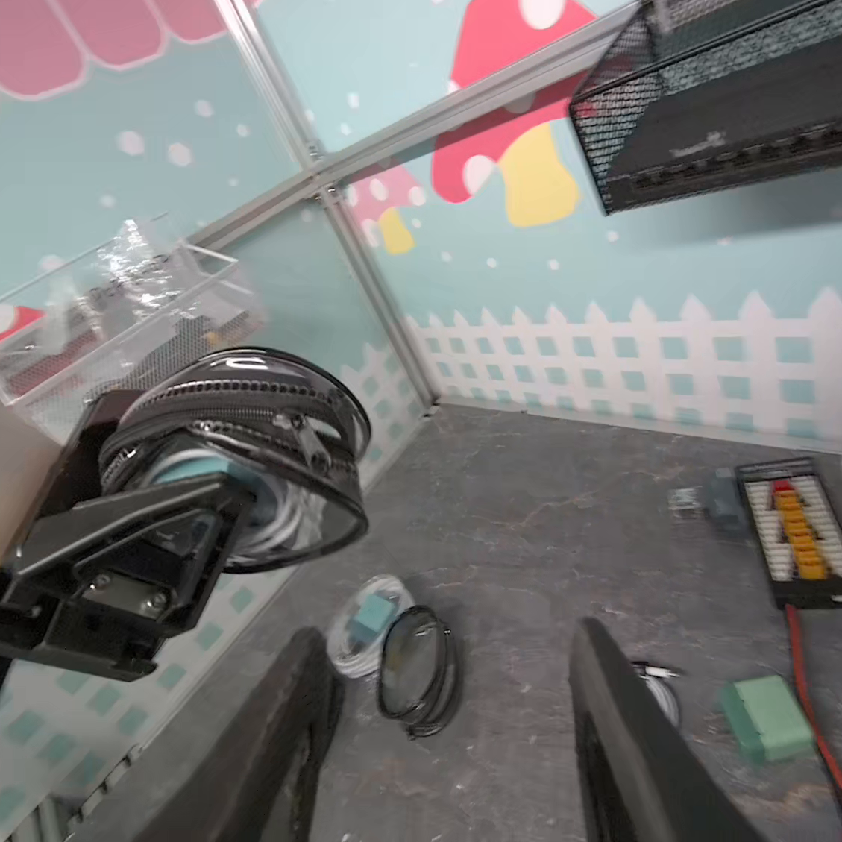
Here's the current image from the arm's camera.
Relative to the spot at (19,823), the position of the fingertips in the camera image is higher.
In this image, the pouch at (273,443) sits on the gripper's left.
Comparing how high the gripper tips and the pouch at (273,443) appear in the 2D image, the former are lower.
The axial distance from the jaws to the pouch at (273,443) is 7 centimetres.
